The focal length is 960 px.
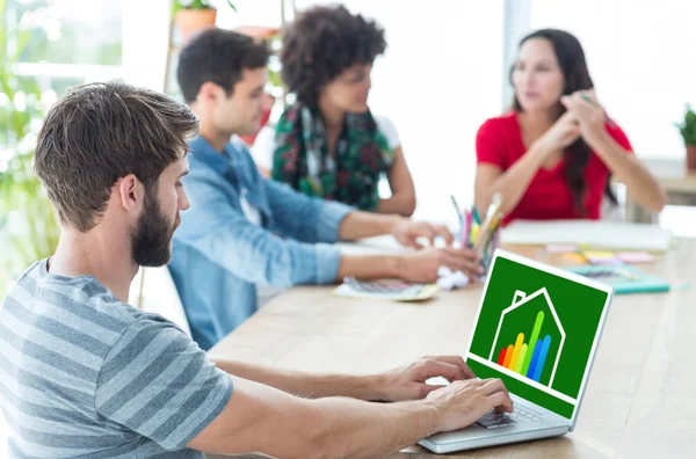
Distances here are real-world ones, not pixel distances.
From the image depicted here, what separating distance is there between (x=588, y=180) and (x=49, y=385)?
2230mm

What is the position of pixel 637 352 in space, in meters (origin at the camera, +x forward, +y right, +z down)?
(1.77, 0.53, 0.23)

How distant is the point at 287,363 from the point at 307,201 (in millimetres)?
1105

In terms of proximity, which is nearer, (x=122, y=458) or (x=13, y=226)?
(x=122, y=458)

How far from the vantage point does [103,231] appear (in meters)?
1.23

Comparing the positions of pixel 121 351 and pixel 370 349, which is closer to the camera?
pixel 121 351

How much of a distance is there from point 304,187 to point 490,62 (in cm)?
230

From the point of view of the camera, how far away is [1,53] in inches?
124

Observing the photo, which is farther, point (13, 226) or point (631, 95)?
point (631, 95)

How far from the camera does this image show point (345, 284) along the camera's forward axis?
2.27 meters

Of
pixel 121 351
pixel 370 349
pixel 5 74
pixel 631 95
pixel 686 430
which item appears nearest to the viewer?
pixel 121 351

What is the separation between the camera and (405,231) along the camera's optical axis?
8.64ft

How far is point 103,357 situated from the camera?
3.60 ft

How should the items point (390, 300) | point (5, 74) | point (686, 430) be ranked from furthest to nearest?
point (5, 74), point (390, 300), point (686, 430)

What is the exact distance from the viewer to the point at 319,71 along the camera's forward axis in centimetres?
308

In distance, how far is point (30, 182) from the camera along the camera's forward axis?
3262mm

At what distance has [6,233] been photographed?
3.34 meters

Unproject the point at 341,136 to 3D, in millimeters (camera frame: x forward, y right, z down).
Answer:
(3129, -21, -304)

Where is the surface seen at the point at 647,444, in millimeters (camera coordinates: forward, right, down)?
(1352, 421, 302)

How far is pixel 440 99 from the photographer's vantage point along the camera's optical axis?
5.26m

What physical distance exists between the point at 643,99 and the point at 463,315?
3.19m

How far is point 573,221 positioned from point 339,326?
3.78ft

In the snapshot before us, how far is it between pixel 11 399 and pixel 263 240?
1092mm
